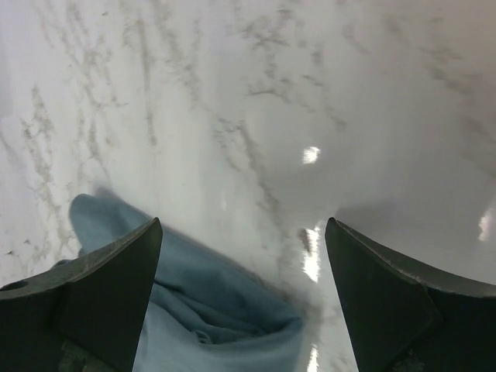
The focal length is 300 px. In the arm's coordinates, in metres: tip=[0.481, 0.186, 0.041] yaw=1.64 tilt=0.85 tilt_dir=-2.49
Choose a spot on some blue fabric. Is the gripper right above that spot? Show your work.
Blue fabric: pixel (212, 321)
Where the gripper would land: (268, 215)
Offset right in the picture: about -0.031 m
Offset up in the picture: about -0.068 m
Picture right, in the arm's axes = (cos(yaw), sin(yaw)) = (cos(1.64), sin(1.64)) = (-0.069, 0.998)
Picture up, in the arm's axes = (-sin(yaw), cos(yaw)) = (-0.998, -0.069)
Move = offset right * picture right + offset up * picture up = -0.031 * (-0.069, 0.998) + (-0.068) * (-0.998, -0.069) = (0.070, -0.026) m
Target = tip + move = (0.481, 0.186) + (0.070, -0.026) = (0.551, 0.160) m
Length of the move = sqrt(0.070^2 + (-0.026)^2) = 0.075 m
Lined up (within 0.02 m)? 0.075 >= 0.02, so no
